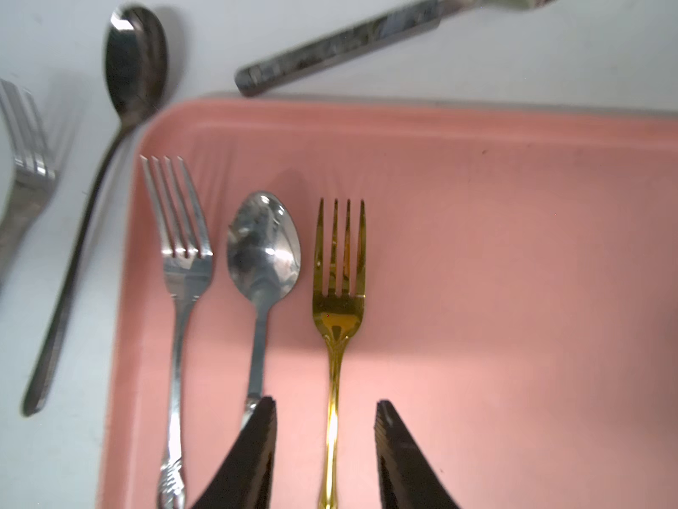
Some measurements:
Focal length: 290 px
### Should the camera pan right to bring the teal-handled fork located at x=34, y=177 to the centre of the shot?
no

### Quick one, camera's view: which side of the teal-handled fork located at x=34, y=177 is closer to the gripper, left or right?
right

